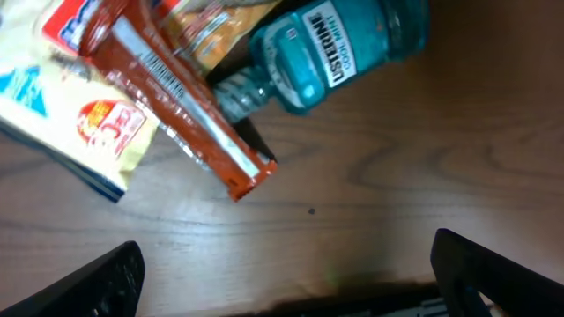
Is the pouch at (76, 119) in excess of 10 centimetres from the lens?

yes

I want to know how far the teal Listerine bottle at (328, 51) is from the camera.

20.4 centimetres

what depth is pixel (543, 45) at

29.6 centimetres

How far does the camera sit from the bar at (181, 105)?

18.4 centimetres

